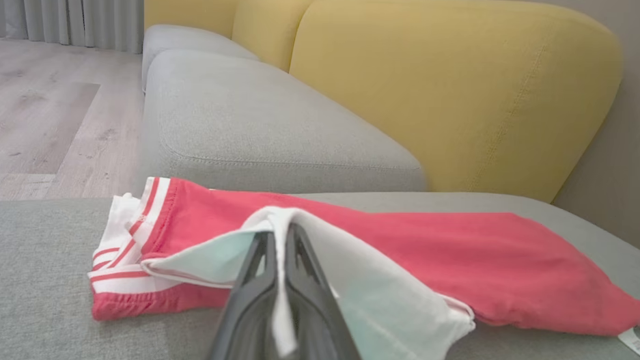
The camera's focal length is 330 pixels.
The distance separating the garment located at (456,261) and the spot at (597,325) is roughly 11.8 centimetres.
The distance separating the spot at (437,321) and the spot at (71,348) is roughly 17.4 centimetres.
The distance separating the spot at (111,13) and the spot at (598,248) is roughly 356.4 centimetres.
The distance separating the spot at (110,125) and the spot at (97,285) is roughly 145.9 centimetres.
